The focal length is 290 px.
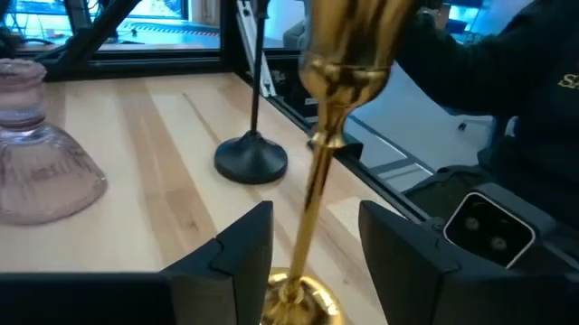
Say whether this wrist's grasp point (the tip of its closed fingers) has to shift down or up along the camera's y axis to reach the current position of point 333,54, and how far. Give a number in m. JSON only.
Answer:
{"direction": "up", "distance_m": 0.046}

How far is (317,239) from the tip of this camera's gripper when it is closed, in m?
0.11

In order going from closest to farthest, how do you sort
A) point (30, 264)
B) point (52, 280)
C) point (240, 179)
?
point (52, 280)
point (30, 264)
point (240, 179)

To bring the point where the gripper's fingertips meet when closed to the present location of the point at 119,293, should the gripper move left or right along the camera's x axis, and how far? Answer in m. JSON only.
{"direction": "left", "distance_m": 0.031}

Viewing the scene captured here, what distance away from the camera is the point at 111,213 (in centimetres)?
21.0

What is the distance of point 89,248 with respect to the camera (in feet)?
0.60

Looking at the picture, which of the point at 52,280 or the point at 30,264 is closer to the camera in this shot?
the point at 52,280

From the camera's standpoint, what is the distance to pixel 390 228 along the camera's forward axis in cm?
8.0

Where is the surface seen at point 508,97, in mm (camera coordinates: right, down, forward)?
(384, -121, 512)

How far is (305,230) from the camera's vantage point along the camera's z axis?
0.11 meters

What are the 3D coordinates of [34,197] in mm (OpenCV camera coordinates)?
(-172, 21, 195)

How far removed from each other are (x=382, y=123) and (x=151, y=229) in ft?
8.15

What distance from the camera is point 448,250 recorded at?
0.223ft

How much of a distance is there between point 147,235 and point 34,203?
0.08 m

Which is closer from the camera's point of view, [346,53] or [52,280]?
[52,280]

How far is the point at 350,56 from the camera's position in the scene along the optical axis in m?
0.07

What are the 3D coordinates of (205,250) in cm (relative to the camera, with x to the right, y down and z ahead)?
(-2.0, 2.0, 6.7)

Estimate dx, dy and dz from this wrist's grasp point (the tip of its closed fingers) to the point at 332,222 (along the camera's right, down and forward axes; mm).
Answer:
(22, 26, 122)

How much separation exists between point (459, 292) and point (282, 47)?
58.6 centimetres

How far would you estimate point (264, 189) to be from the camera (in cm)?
25.5

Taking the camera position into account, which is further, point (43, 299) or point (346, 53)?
point (346, 53)

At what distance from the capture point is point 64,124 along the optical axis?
301 mm

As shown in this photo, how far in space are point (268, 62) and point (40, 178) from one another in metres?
0.41

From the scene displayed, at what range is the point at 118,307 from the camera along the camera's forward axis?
0.117 feet

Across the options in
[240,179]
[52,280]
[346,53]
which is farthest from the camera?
[240,179]

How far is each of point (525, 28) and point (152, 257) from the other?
613 millimetres
